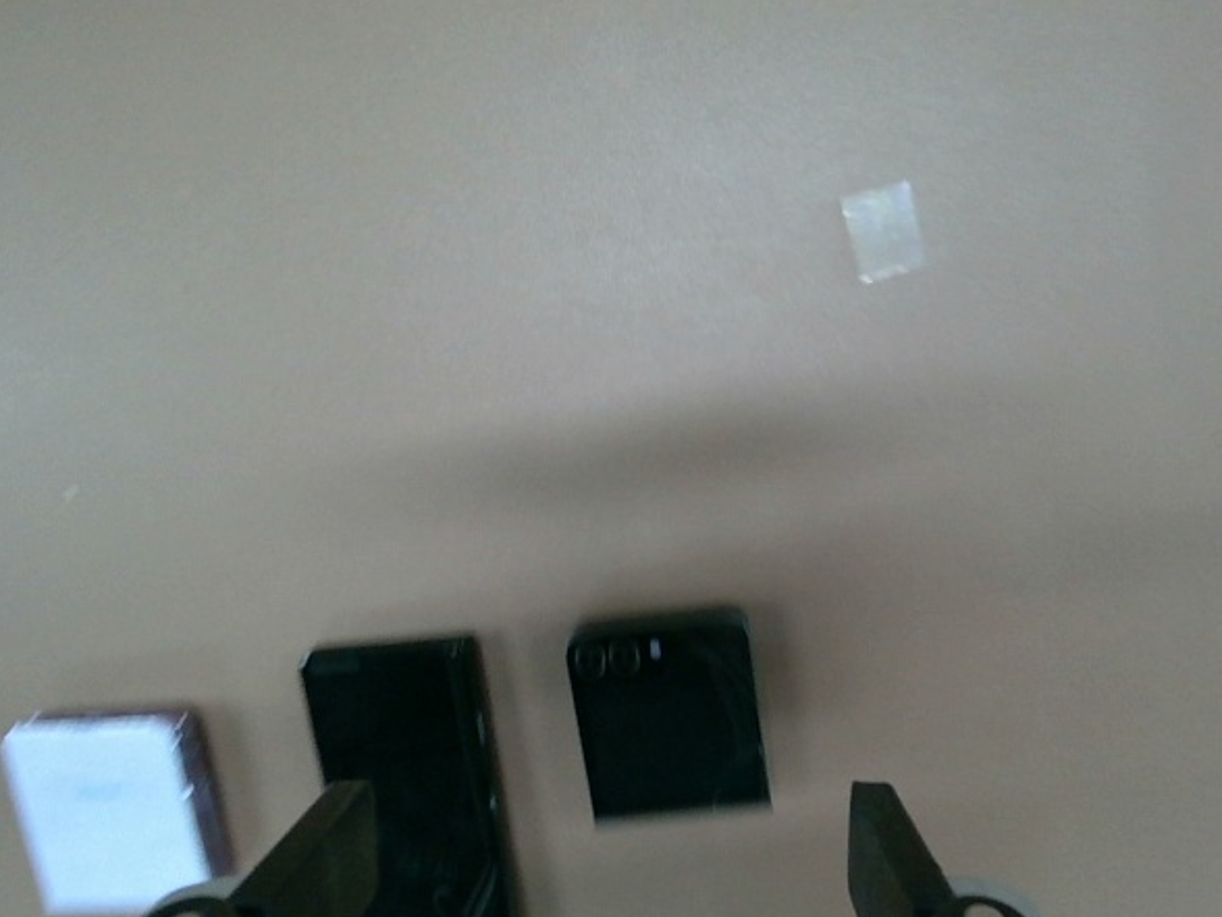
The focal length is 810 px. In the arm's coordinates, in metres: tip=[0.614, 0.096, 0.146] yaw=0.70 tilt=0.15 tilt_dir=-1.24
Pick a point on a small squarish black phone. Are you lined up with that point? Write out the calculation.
Small squarish black phone: pixel (670, 720)
Spot straight below the gripper: (658, 565)
Error right in the picture ≈ 0.004 m
Error up in the picture ≈ -0.057 m
Picture right, in the arm's axes = (cos(yaw), sin(yaw)) = (cos(0.70), sin(0.70)) = (0.765, 0.644)
Picture up, in the arm's axes = (-sin(yaw), cos(yaw)) = (-0.644, 0.765)
Move = error right · picture right + error up · picture up = 0.004 · (0.765, 0.644) + (-0.057) · (-0.644, 0.765) = (0.040, -0.041) m
Target = tip + move = (0.614, 0.096) + (0.040, -0.041) = (0.654, 0.055) m
Distance to move = √(0.040² + (-0.041)²) = 0.057 m
Lined up (within 0.02 m)? 0.057 ≥ 0.02, so no
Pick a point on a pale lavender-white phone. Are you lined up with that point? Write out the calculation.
Pale lavender-white phone: pixel (107, 807)
Spot straight below the gripper: (658, 565)
Error right in the picture ≈ -0.231 m
Error up in the picture ≈ -0.099 m
Picture right, in the arm's axes = (cos(yaw), sin(yaw)) = (cos(0.70), sin(0.70)) = (0.765, 0.644)
Picture up, in the arm's axes = (-sin(yaw), cos(yaw)) = (-0.644, 0.765)
Move = error right · picture right + error up · picture up = -0.231 · (0.765, 0.644) + (-0.099) · (-0.644, 0.765) = (-0.113, -0.224) m
Target = tip + move = (0.614, 0.096) + (-0.113, -0.224) = (0.501, -0.128) m
Distance to move = √((-0.113)² + (-0.224)²) = 0.251 m
Lined up (within 0.02 m)? 0.251 ≥ 0.02, so no
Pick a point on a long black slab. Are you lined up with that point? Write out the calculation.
Long black slab: pixel (408, 789)
Spot straight below the gripper: (658, 565)
Error right in the picture ≈ -0.104 m
Error up in the picture ≈ -0.090 m
Picture right, in the arm's axes = (cos(yaw), sin(yaw)) = (cos(0.70), sin(0.70)) = (0.765, 0.644)
Picture up, in the arm's axes = (-sin(yaw), cos(yaw)) = (-0.644, 0.765)
Move = error right · picture right + error up · picture up = -0.104 · (0.765, 0.644) + (-0.090) · (-0.644, 0.765) = (-0.022, -0.136) m
Target = tip + move = (0.614, 0.096) + (-0.022, -0.136) = (0.592, -0.040) m
Distance to move = √((-0.022)² + (-0.136)²) = 0.138 m
Lined up (within 0.02 m)? 0.138 ≥ 0.02, so no
